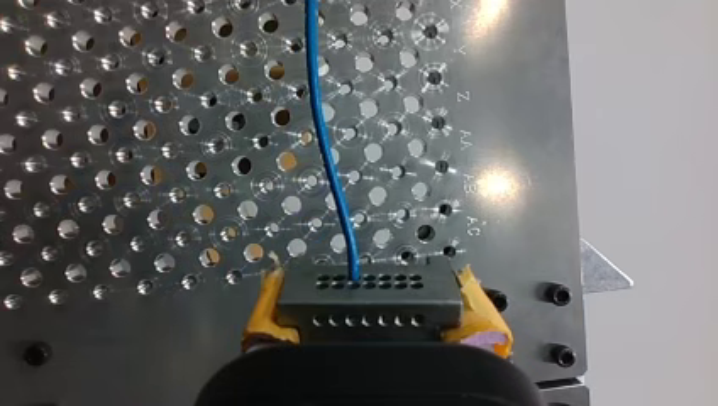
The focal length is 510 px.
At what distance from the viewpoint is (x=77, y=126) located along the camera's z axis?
0.225 m

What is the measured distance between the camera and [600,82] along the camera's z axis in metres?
0.250

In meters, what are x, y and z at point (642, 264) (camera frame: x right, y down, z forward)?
(0.144, 0.024, 0.262)

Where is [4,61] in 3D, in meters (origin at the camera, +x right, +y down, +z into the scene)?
(-0.154, -0.067, 0.220)

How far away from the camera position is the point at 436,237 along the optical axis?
0.237m

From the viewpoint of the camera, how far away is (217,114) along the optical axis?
0.743 feet

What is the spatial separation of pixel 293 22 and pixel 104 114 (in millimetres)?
92

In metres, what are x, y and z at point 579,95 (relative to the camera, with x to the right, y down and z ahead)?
(0.107, -0.060, 0.251)

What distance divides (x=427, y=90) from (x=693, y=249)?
6.39 inches

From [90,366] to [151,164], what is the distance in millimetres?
97

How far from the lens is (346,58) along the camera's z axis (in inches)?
8.90

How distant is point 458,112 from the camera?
0.231 meters

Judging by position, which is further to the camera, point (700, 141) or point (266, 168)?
point (700, 141)

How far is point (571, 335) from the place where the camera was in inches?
9.63

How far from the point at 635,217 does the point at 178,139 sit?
22.5 centimetres

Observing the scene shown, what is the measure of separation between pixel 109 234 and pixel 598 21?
0.248 m

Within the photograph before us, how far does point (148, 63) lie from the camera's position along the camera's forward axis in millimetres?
223

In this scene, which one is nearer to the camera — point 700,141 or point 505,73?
point 505,73

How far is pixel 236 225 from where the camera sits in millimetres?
232

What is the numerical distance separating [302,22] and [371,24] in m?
0.030

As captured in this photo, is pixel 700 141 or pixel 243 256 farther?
pixel 700 141
